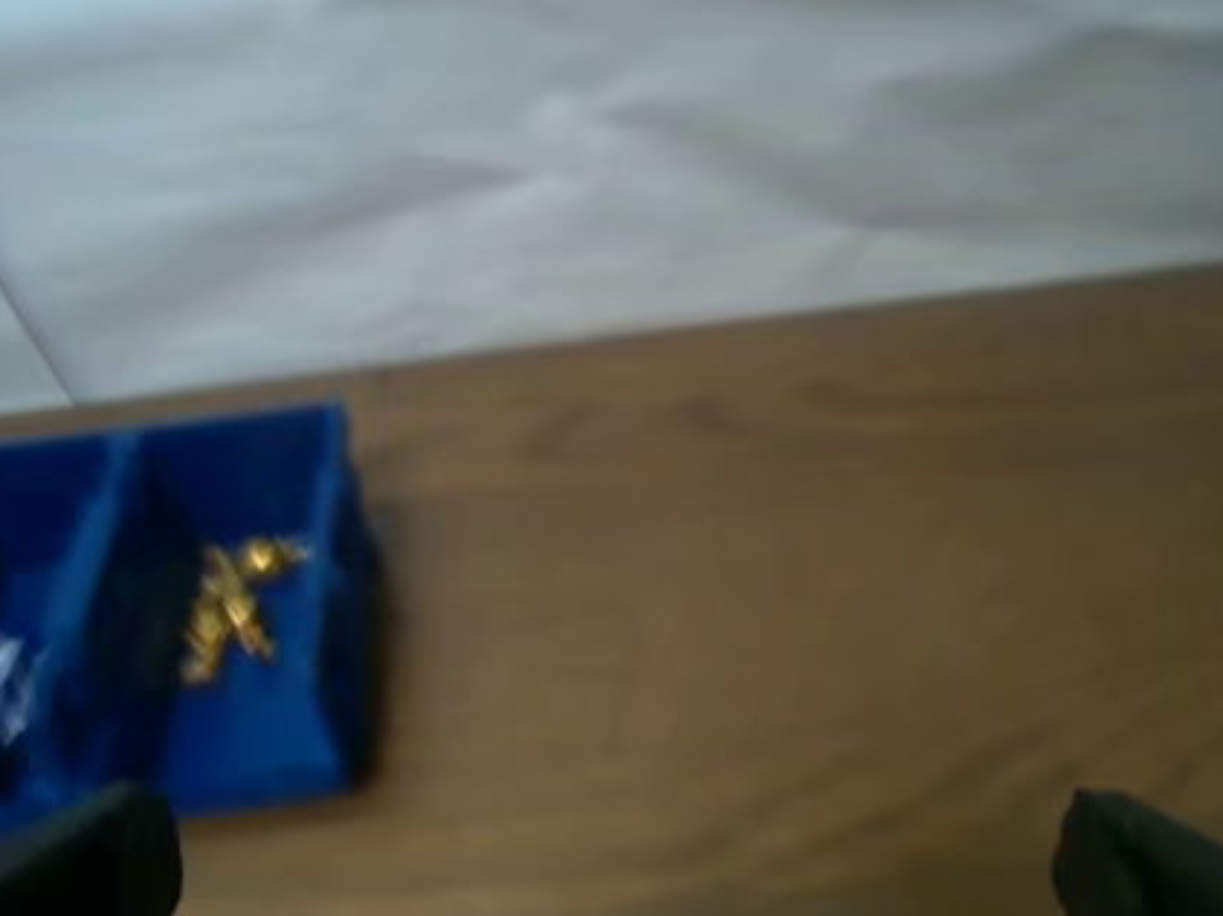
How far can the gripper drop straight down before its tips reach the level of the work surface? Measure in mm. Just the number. 260
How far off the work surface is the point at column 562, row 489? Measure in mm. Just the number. 0
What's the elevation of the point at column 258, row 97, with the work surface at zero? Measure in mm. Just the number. 176
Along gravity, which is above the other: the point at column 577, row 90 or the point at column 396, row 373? point at column 577, row 90
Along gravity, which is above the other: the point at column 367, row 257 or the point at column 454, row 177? point at column 454, row 177
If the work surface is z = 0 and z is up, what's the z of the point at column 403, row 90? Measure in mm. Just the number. 172
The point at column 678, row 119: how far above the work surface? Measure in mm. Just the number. 142
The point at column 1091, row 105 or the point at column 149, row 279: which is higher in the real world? point at column 1091, row 105
